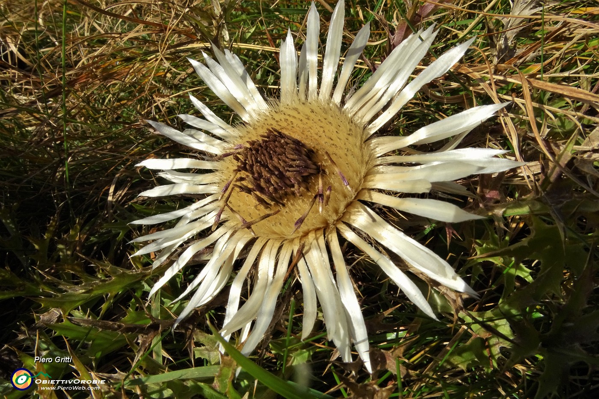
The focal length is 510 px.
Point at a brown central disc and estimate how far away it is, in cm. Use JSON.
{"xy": [275, 167], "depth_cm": 12.9}
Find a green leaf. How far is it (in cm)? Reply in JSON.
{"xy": [175, 376], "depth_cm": 12.8}
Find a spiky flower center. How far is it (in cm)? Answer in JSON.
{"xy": [293, 169], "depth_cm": 12.7}
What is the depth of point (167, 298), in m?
0.15
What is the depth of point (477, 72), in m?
0.15
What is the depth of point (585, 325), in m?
0.11
